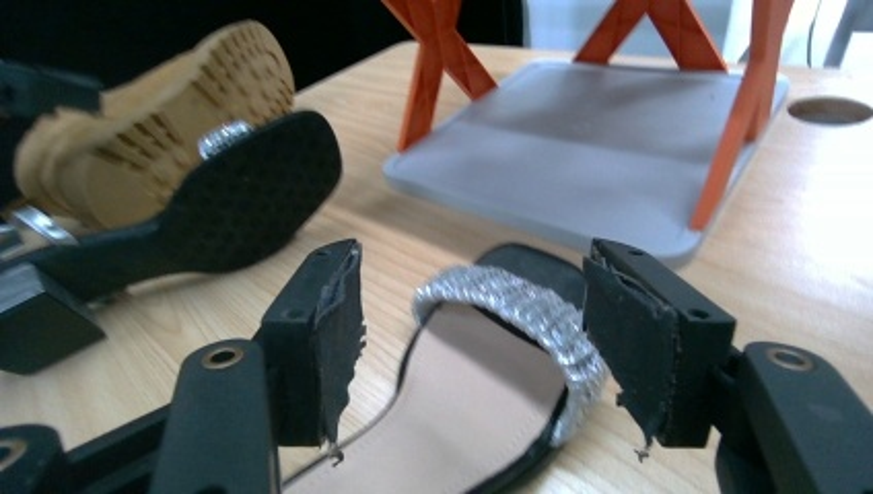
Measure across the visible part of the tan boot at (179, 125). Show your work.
Physical size ≈ 27.3 cm
Endpoints: (28, 200), (289, 72)
Size in the image = √((289 − 28)² + (200 − 72)²) = 291 px
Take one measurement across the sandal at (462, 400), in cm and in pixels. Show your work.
Physical size ≈ 7.5 cm
Endpoints: (405, 360), (548, 460)
Size in the image = √((548 − 405)² + (460 − 360)²) = 174 px
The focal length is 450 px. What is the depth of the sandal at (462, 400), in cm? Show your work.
Depth = focal length × physical size / size in the image = 450 × 7.5 / 174 = 19.4 cm
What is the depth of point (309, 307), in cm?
7.3
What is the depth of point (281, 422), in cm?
7.3
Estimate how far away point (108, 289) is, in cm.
29.3
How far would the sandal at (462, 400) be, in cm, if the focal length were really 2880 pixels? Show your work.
Depth = focal length × physical size / size in the image = 2880 × 7.5 / 174 = 124.1 cm
